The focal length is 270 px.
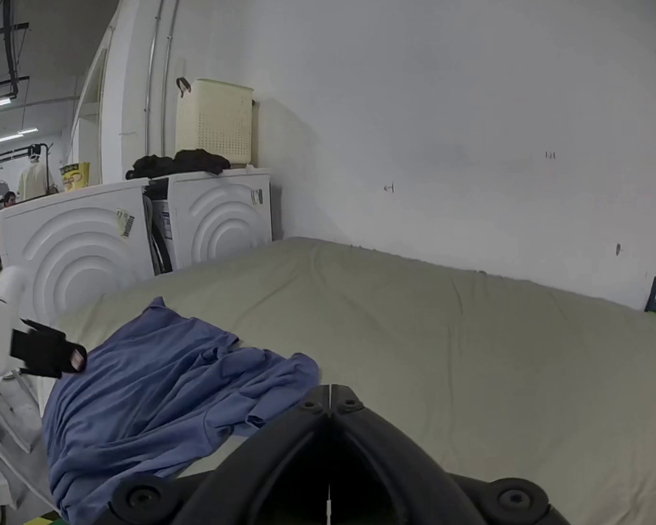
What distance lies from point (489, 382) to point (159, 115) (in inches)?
85.89

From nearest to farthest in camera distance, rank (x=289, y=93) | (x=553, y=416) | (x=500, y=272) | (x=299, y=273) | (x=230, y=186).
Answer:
(x=553, y=416)
(x=299, y=273)
(x=500, y=272)
(x=230, y=186)
(x=289, y=93)

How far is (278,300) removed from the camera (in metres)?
0.66

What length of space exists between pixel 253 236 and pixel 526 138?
4.179 feet

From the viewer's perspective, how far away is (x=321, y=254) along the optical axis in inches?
40.55

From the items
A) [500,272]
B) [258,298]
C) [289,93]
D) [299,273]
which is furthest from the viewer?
[289,93]

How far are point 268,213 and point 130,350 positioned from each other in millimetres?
1056

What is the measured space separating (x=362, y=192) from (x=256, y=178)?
1.695 feet

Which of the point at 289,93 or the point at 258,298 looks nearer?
the point at 258,298

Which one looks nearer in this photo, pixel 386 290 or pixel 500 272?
pixel 386 290

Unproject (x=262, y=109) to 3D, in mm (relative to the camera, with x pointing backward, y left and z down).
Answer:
(-1438, 393, -917)

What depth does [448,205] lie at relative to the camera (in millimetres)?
999

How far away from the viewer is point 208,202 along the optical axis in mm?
1061

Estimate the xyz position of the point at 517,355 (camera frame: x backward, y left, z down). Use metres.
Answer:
(-0.414, -0.361, 0.174)

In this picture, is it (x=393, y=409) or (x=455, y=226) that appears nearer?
(x=393, y=409)

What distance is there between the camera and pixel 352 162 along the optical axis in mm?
1201

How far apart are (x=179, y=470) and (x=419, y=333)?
472 mm

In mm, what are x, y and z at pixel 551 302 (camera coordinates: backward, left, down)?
(-622, -666, 112)

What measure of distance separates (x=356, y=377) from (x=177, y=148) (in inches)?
57.64

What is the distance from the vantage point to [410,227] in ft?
3.66

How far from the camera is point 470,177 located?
3.030 ft

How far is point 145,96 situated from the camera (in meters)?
1.35

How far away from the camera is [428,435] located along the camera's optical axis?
0.924ft
